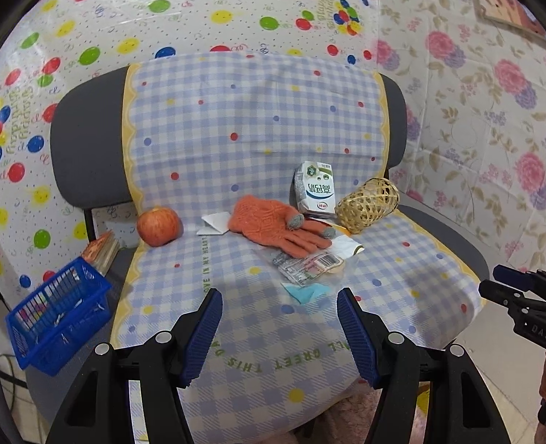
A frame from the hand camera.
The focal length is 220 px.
Between the milk carton seen at (314,194) and the barcode seen at (330,261), the one that comes first in depth is the barcode.
The folded white paper seen at (214,223) lies at roughly 384 millimetres from the camera.
Measured point to point, the surface at (430,232) and the barcode seen at (330,261) are 283 millimetres apart.
In the real scene, the white torn packet seen at (345,244) and the blue-and-white checked cloth seen at (247,134) are separated by 256 millimetres, point to point.
